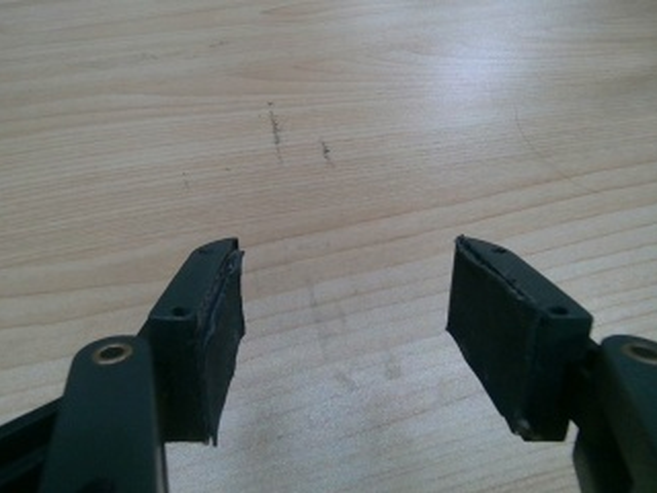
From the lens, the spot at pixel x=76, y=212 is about 0.18 m away.
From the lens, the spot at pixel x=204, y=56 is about 0.24 m away.
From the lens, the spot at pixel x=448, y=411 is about 0.14 m away.
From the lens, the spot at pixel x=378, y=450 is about 0.14 m away.
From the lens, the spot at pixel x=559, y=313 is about 0.08 m away.
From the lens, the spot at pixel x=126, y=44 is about 0.24 m away.
